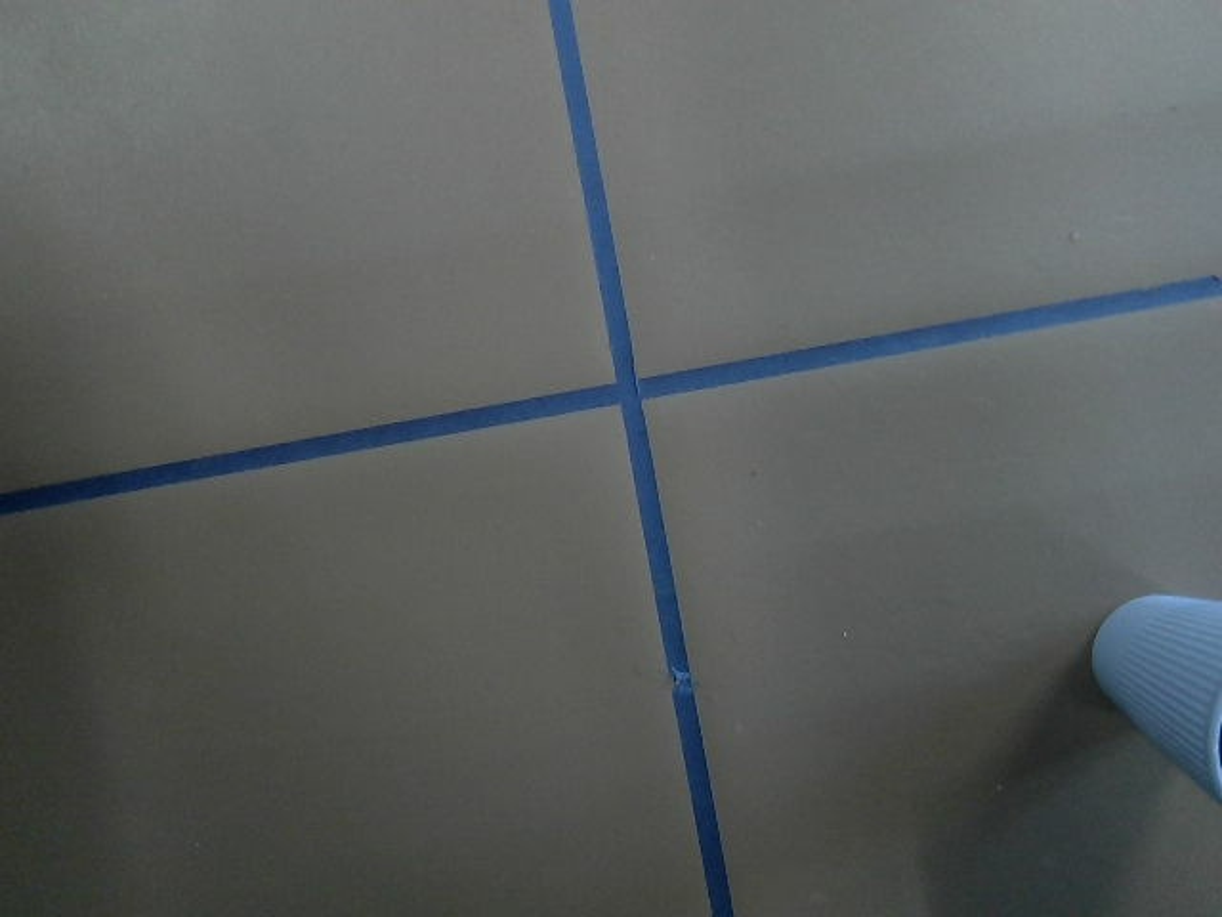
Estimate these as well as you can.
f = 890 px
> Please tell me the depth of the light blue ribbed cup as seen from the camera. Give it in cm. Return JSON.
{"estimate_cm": 34}
